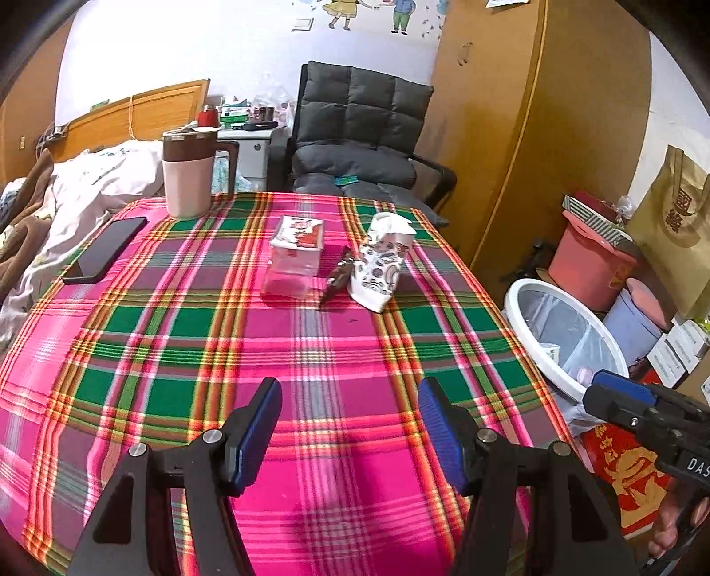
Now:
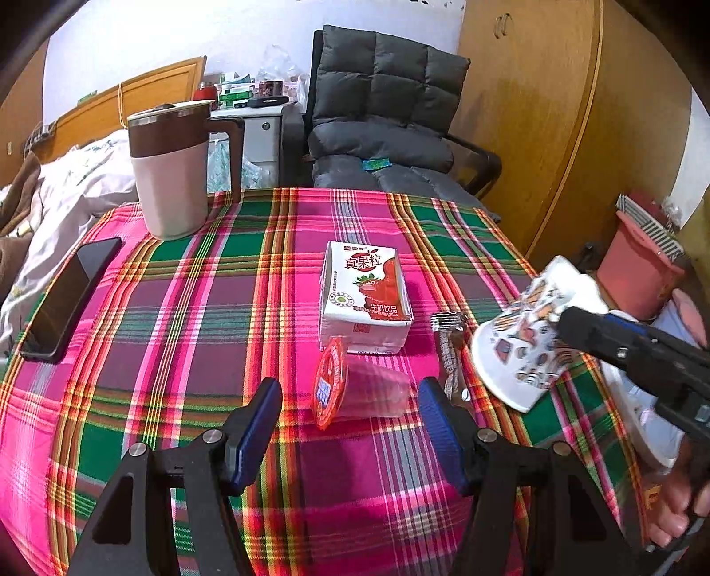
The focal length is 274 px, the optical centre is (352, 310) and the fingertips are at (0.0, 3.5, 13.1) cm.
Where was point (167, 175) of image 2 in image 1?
[187, 176]
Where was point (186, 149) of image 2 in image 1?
[200, 160]
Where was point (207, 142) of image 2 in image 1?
[214, 157]
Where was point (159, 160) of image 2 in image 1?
[182, 165]
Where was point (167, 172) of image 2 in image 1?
[187, 174]
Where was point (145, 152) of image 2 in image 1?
[174, 158]
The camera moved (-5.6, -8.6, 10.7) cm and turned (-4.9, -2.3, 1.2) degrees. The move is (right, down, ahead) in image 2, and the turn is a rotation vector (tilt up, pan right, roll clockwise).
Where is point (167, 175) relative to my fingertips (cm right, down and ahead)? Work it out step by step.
In image 1: (187, 176)
Lens distortion: too large to triangulate
Depth by eye ≈ 18.0 cm
Right of the camera ≈ -16.5 cm
Down from the camera ≈ -12.1 cm
From the fingertips = (right, down, depth) − fingertips = (-16.5, -12.1, 18.0) − (0.0, 3.5, 13.1) = (-16.5, -15.6, 4.9) cm
Would closing now pinch that exact spot? no
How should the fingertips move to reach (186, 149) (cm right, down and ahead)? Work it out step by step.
In image 1: (200, 160)
Lens distortion: too large to triangulate
Depth by eye ≈ 17.7 cm
Right of the camera ≈ -14.7 cm
Down from the camera ≈ -14.3 cm
From the fingertips = (right, down, depth) − fingertips = (-14.7, -14.3, 17.7) − (0.0, 3.5, 13.1) = (-14.7, -17.8, 4.6) cm
Would closing now pinch that exact spot? no
